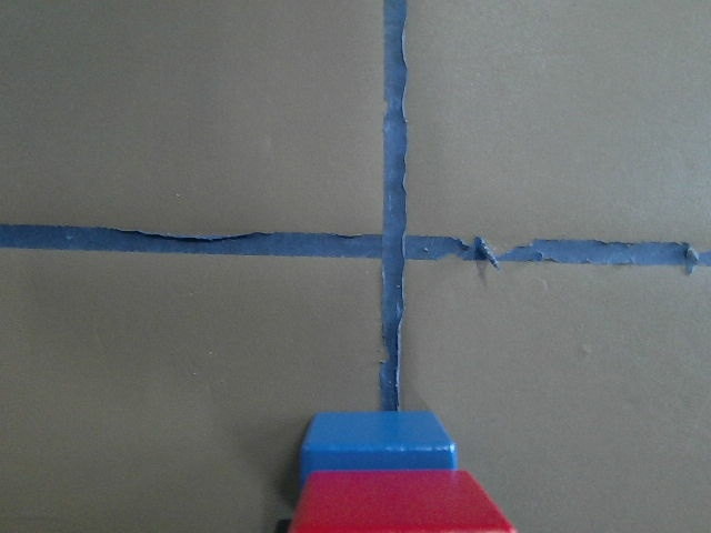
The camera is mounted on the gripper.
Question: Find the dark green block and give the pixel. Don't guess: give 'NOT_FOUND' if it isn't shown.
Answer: NOT_FOUND

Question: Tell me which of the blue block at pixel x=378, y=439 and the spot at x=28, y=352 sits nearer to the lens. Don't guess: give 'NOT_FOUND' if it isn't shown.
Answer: blue block at pixel x=378, y=439

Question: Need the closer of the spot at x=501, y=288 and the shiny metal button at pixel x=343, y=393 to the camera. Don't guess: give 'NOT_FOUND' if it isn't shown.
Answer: NOT_FOUND

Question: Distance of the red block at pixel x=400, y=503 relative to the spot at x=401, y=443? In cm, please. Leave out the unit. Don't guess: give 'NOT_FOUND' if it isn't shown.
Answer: 3.4

